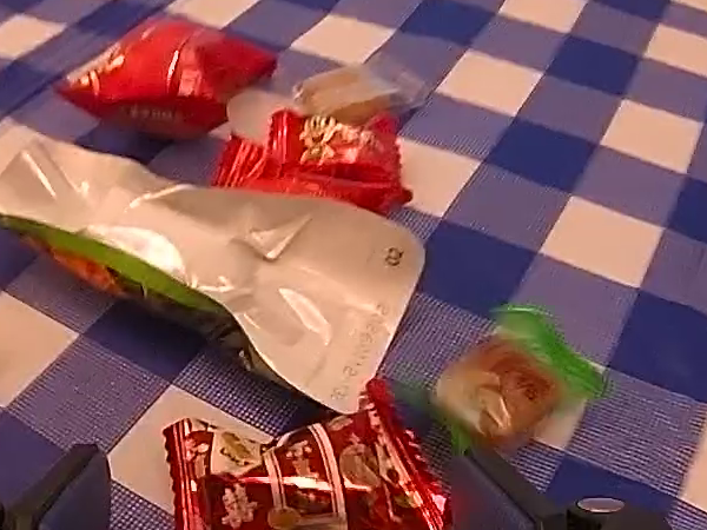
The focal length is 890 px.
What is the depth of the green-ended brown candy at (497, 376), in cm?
19.1
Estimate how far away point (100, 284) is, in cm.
20.9
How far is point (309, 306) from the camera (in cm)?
19.8
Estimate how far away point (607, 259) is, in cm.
21.9
